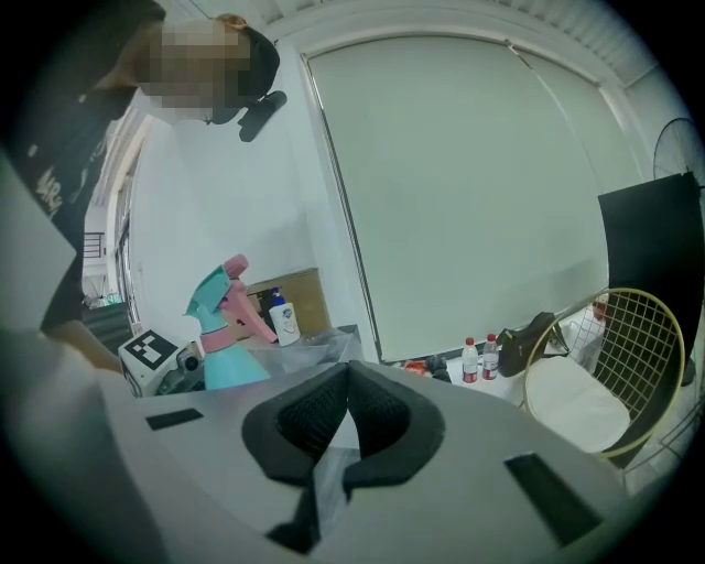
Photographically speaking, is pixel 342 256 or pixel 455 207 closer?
pixel 342 256

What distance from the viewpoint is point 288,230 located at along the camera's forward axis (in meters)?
0.568

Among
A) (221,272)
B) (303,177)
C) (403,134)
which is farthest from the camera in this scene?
(403,134)

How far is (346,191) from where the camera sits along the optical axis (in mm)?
689

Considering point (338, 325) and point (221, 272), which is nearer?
point (221, 272)

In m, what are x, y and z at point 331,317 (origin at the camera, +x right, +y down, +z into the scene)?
(-0.064, 0.128, 0.532)

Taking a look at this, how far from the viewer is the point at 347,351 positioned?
0.360 m

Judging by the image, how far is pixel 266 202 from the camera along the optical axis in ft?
1.898

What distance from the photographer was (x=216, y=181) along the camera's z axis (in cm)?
63.1

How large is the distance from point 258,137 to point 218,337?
2.895ft

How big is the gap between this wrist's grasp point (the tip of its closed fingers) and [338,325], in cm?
43.4

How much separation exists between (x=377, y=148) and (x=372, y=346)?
0.890m

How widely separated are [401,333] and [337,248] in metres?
0.484

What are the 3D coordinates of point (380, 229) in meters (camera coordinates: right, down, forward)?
(0.126, -0.206, 0.681)

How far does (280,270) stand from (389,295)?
45.5cm

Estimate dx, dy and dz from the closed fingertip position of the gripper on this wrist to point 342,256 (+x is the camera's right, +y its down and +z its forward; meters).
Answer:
(-0.019, -0.123, 0.405)

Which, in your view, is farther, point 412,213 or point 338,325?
point 412,213

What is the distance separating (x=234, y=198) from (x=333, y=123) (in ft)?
1.989

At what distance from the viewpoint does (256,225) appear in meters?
0.596

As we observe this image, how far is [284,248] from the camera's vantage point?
0.576 meters

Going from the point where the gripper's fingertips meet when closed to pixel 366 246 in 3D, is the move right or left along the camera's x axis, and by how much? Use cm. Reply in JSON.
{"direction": "right", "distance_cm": 7.4}

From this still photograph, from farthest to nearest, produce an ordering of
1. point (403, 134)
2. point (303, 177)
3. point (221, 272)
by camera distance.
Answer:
point (403, 134)
point (303, 177)
point (221, 272)

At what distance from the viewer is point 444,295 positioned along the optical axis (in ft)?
2.165

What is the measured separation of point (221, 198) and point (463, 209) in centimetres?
108.7

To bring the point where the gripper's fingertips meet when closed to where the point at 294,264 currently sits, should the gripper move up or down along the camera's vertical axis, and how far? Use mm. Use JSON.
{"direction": "up", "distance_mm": 101}

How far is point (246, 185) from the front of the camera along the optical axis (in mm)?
594

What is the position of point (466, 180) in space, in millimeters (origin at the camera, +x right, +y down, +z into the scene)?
(504, -429, 578)
